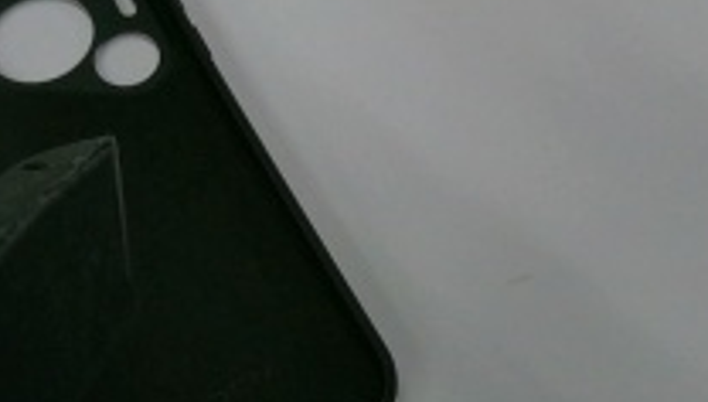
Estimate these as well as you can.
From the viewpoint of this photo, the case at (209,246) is 18.4 cm away.
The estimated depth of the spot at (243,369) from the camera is 17.5 cm.
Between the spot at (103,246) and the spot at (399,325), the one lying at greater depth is the spot at (399,325).
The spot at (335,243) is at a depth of 18.7 cm.
